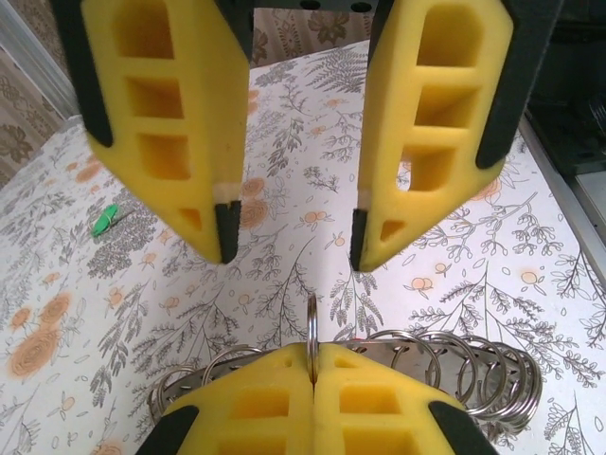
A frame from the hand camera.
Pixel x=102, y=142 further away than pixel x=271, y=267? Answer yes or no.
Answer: No
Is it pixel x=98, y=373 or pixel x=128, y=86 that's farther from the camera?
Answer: Pixel x=98, y=373
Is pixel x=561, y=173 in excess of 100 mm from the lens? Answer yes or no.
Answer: Yes
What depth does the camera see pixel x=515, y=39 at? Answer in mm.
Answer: ~63 mm
